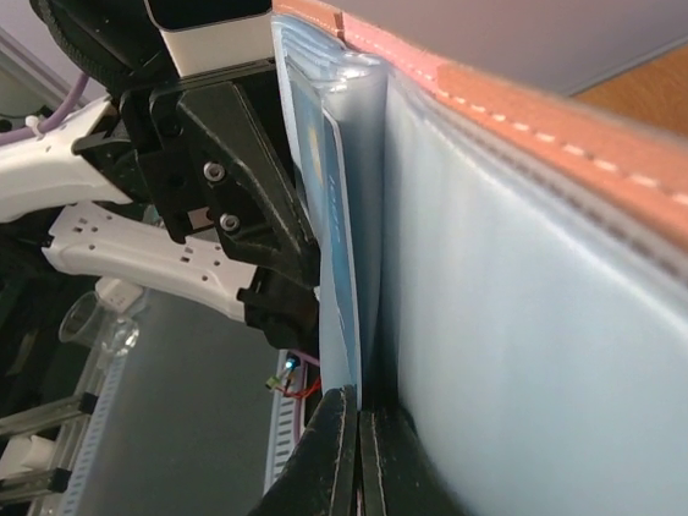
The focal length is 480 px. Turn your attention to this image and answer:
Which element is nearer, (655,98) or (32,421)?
(655,98)

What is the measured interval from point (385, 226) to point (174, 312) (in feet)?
2.54

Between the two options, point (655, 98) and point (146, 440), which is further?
point (146, 440)

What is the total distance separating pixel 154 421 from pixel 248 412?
0.595ft

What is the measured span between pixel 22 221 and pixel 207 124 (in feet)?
1.21

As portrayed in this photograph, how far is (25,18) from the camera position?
58.7 cm

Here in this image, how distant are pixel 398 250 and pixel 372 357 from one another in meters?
0.02

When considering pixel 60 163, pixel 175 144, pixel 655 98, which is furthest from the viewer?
pixel 655 98

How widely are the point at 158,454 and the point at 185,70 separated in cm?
59.8

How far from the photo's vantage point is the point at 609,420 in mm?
61

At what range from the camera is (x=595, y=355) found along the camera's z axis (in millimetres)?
61

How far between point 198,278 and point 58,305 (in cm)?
335.5

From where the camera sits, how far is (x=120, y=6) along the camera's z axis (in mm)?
211

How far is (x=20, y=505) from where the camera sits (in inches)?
29.77

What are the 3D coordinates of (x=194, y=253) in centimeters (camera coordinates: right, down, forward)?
(-14.1, -0.4, 45.9)

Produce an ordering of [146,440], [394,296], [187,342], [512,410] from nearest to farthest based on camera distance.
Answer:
[512,410]
[394,296]
[146,440]
[187,342]

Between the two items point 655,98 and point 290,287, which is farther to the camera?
point 655,98

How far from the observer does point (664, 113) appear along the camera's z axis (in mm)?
485

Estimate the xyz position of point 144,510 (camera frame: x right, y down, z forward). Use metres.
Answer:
(-0.244, 0.309, 0.600)

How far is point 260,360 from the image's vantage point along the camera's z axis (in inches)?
24.66

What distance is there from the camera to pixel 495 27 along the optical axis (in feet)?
1.89

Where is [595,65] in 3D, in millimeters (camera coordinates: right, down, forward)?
(327, -250, 603)

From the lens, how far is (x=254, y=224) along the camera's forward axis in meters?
0.18
